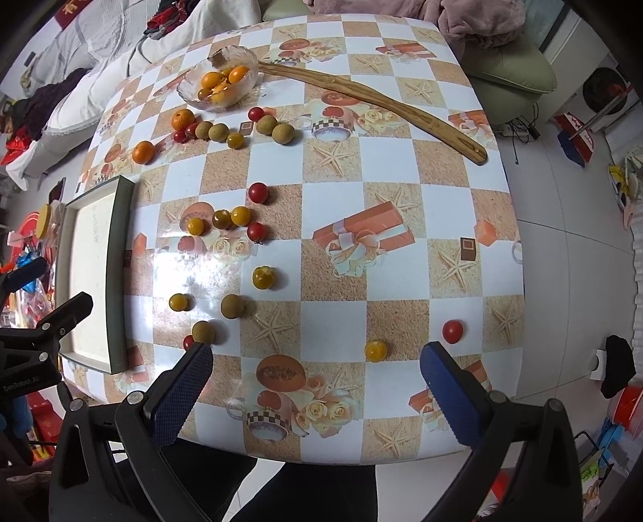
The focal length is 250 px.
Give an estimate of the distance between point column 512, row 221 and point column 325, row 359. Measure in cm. 27.4
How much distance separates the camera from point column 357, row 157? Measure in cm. 25.7
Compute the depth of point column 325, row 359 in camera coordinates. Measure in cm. 24.0
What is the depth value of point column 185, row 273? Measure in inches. 10.5
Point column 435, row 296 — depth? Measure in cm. 23.4
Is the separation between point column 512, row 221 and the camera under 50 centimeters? Yes.
